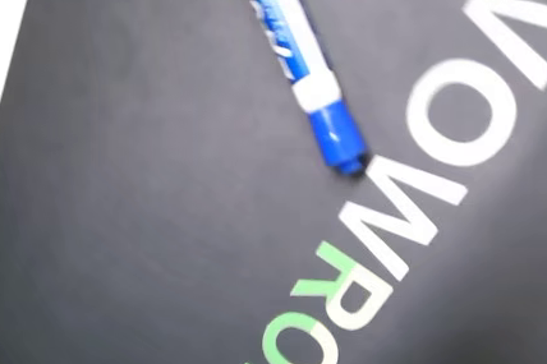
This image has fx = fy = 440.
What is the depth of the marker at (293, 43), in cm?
16.8
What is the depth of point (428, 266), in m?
0.194
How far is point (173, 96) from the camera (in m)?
0.202
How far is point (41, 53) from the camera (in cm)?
21.3
